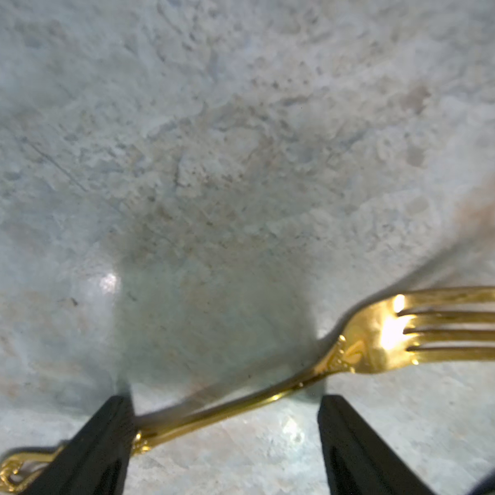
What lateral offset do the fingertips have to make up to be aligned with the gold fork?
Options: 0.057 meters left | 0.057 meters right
0.057 meters right

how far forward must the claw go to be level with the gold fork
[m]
0.007 meters

